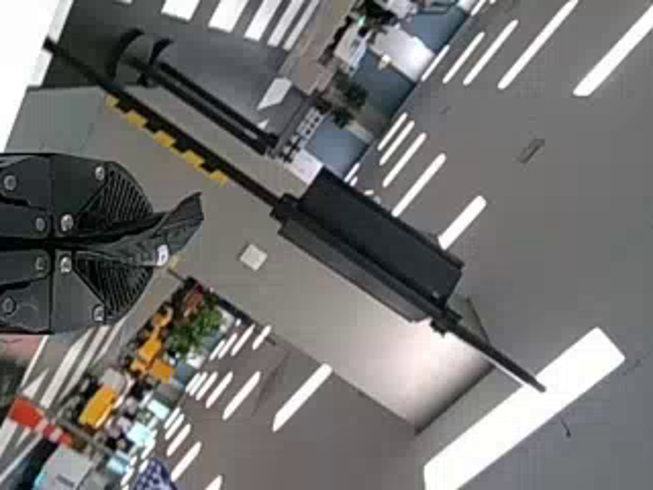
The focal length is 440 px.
What's the distance to the surface at (290, 415) from the camera position? Tell me briefly.
Answer: I'd say 5.12 meters.
distance camera the surface at (578, 66)
Tell me briefly.
Answer: It's roughly 4.21 meters from the lens.
Distance between the surface at (454, 50) and the surface at (435, 119) please
Tell me briefly.
Answer: Roughly 3.83 meters.
